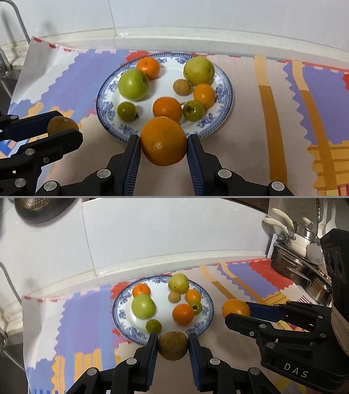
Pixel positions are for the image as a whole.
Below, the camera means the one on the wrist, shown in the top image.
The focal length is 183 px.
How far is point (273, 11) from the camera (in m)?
0.272
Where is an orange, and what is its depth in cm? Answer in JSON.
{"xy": [164, 140], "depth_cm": 10.6}
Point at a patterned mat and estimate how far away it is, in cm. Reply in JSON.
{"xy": [264, 152], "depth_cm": 19.3}
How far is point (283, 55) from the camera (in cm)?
30.6
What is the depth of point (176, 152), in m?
0.106
